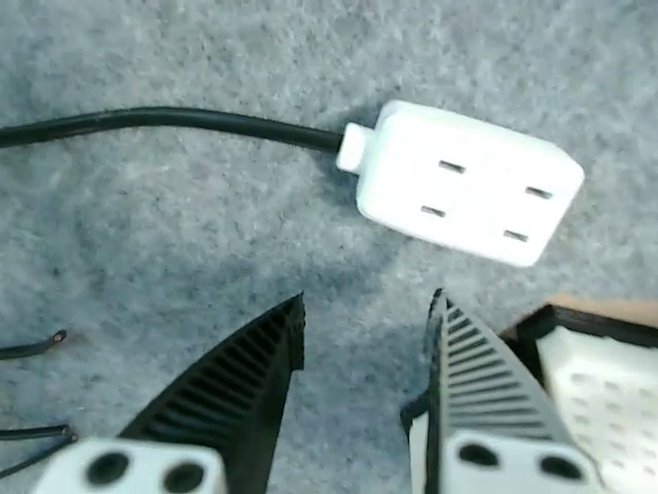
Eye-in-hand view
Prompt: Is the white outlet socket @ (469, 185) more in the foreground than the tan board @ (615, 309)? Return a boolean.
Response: true

